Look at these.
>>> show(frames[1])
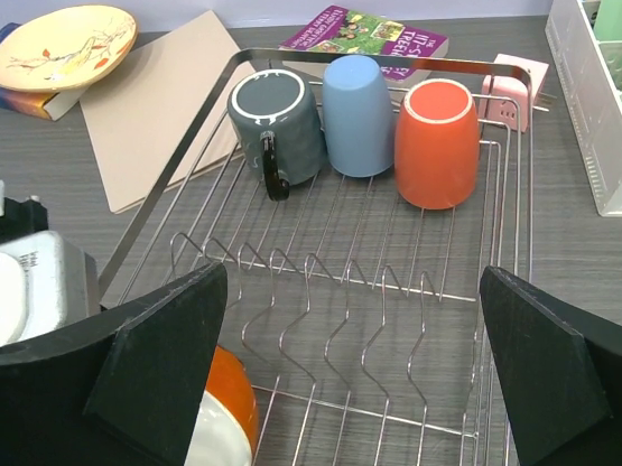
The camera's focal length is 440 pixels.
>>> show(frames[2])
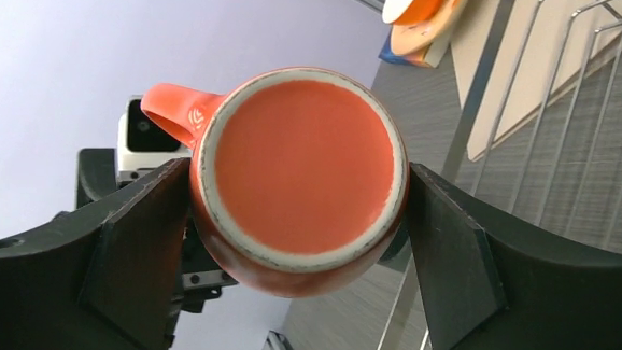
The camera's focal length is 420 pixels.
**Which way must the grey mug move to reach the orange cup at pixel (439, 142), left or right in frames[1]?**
right

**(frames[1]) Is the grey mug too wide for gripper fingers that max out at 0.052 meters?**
Yes

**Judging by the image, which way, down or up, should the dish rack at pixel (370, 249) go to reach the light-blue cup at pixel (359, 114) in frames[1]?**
up

